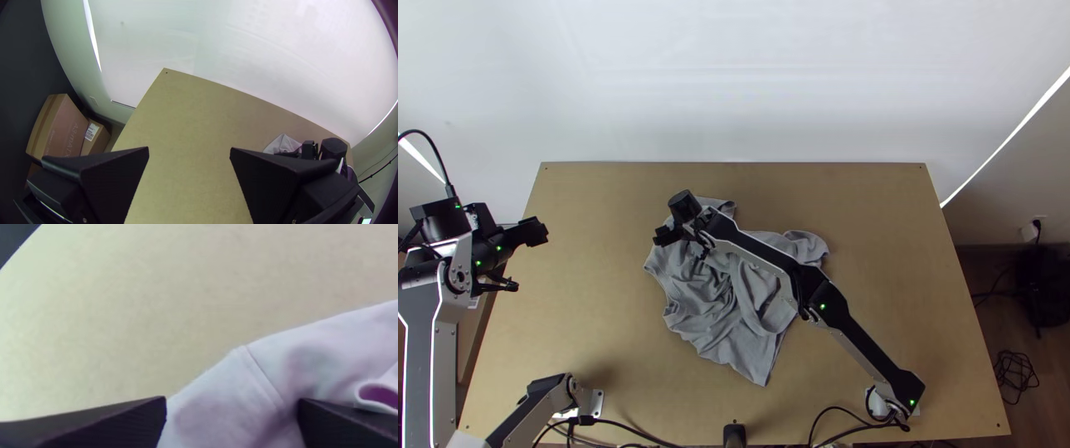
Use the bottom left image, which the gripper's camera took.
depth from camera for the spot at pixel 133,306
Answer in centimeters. 18.5cm
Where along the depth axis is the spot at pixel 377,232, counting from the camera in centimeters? 14.3cm
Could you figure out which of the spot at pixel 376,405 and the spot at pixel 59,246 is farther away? The spot at pixel 59,246
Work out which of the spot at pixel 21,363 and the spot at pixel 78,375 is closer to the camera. The spot at pixel 78,375
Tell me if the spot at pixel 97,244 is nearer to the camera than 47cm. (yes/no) Yes
